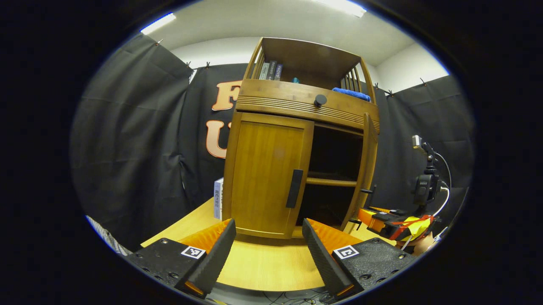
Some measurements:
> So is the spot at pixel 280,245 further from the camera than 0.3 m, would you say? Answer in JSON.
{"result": true}
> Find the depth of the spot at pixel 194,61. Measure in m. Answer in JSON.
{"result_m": 1.073}
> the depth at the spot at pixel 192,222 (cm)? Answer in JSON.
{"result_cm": 52.5}
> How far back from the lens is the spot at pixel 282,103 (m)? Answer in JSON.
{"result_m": 0.401}
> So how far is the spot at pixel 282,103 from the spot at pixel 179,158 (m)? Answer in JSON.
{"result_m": 1.069}
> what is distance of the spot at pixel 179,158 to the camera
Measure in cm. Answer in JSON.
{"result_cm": 101.4}
